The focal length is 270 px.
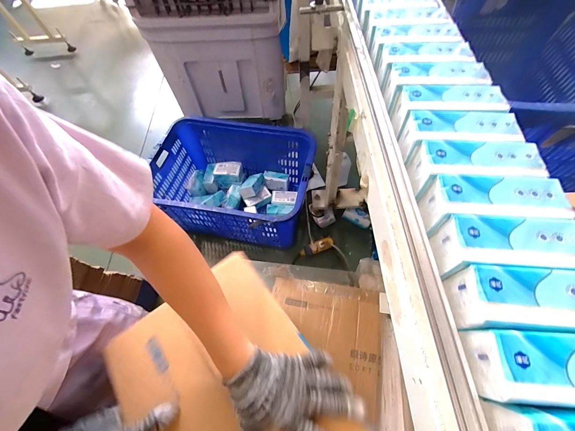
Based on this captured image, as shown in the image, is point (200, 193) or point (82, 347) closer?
point (82, 347)

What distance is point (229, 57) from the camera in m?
1.271

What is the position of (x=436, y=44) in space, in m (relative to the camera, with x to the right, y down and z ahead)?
(0.242, -0.278, 0.438)

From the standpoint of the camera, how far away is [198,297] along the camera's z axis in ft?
1.058

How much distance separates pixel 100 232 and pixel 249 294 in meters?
0.232

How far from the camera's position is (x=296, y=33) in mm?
912

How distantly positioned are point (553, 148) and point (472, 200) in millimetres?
508

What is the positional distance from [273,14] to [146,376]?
123.8cm

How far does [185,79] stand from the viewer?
139.5 cm

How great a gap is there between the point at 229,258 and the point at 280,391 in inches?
8.32

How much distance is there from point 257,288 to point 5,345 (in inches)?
11.23

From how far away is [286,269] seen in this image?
2.481ft

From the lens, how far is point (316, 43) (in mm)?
692

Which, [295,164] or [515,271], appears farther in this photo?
[295,164]

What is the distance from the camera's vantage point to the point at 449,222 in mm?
310

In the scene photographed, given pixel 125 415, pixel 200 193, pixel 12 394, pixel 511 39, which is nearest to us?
pixel 12 394

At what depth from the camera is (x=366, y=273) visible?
1176mm

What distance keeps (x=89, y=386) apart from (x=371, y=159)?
0.574 meters

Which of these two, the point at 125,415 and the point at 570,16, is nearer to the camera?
the point at 125,415

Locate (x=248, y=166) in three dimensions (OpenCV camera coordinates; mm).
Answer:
(-209, -261, 1445)

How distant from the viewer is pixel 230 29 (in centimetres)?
112.4

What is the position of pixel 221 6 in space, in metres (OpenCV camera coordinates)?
(-0.266, -0.847, 1.093)

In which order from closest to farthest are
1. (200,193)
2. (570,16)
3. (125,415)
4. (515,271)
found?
(515,271) < (125,415) < (570,16) < (200,193)
